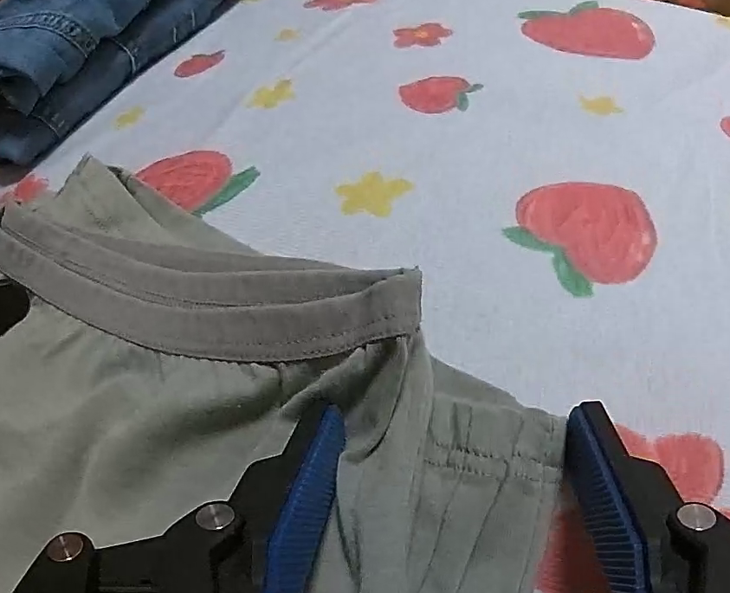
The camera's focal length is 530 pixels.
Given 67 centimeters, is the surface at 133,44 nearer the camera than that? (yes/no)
yes
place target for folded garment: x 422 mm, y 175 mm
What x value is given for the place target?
422 mm
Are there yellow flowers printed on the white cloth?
Yes, there are.
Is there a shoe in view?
No, there is no shoe in view.
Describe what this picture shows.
A gripper with blue pads is positioned around part of a grey-green garment lying on a white cloth printed with red fruit and flowers, with folded denim in the top left corner.
